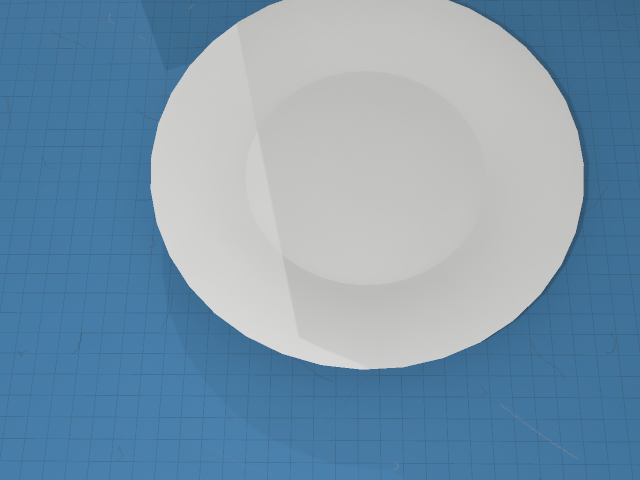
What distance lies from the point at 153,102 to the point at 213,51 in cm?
4.1

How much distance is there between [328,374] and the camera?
1.446 ft

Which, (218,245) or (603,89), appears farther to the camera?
(603,89)

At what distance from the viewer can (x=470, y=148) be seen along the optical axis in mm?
481

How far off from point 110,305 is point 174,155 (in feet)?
0.255

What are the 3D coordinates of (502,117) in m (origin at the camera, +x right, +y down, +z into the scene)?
(0.090, -0.060, 0.481)

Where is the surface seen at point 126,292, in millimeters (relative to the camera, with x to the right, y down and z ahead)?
(-91, 25, 459)

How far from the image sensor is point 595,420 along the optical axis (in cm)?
43.0

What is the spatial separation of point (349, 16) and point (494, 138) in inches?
3.89

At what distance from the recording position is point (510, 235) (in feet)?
1.491

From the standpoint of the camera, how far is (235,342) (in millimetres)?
448

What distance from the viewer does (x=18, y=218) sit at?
476mm

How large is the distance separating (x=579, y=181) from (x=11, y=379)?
0.909ft

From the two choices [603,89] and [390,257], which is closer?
[390,257]

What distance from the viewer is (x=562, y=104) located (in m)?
0.475

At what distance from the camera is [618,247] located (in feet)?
1.517

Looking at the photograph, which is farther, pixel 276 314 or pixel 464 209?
pixel 464 209

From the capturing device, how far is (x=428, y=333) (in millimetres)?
433

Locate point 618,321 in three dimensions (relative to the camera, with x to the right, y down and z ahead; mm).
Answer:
(137, 37, 448)

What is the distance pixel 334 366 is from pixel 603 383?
0.121 m

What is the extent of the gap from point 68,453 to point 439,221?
199 millimetres
